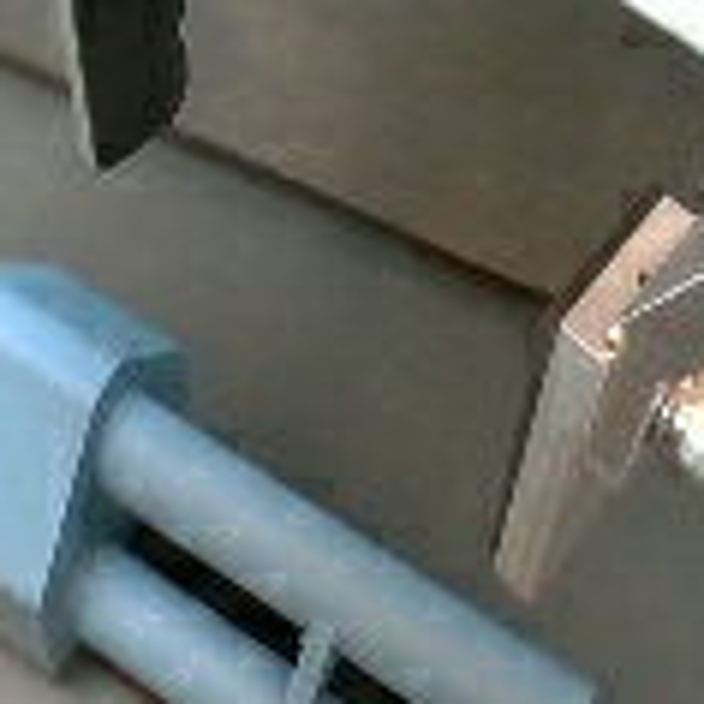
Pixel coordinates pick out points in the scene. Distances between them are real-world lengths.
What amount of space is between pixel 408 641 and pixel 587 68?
14.7cm

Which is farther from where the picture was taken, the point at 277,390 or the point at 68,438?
the point at 277,390

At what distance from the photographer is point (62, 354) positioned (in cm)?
19.5

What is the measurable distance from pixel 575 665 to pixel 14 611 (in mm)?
138

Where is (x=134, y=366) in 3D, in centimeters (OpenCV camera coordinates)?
(-4.8, 0.3, 20.4)

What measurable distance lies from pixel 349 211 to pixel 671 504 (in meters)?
0.116

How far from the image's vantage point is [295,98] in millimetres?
296

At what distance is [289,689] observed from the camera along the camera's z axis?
0.195 m

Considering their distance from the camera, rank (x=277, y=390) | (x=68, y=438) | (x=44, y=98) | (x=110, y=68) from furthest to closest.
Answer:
(x=44, y=98)
(x=277, y=390)
(x=68, y=438)
(x=110, y=68)

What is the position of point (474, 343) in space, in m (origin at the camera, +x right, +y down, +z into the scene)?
(0.036, -0.001, 0.283)

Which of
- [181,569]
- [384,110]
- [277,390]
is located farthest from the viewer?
[384,110]

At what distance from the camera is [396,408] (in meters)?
0.270

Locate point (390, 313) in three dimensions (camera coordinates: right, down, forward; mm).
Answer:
(11, -8, 286)

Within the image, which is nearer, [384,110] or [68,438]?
[68,438]

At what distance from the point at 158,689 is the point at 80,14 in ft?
0.383

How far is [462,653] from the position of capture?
184mm

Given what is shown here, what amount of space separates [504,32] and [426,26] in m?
0.022

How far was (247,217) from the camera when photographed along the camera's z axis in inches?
11.84

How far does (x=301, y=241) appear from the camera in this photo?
0.297 metres

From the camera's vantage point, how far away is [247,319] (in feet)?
0.922

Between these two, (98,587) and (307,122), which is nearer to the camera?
(98,587)

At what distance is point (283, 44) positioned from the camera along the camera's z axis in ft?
0.968

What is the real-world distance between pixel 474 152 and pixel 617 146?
40 millimetres
